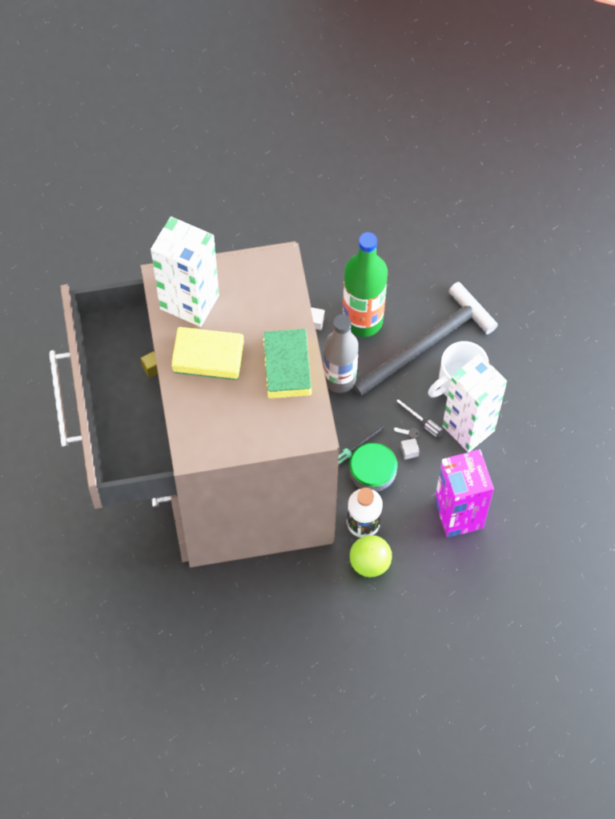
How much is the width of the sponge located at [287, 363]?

0.07 m

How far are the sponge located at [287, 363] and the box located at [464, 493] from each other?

0.42 m

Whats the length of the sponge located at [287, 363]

0.11 m

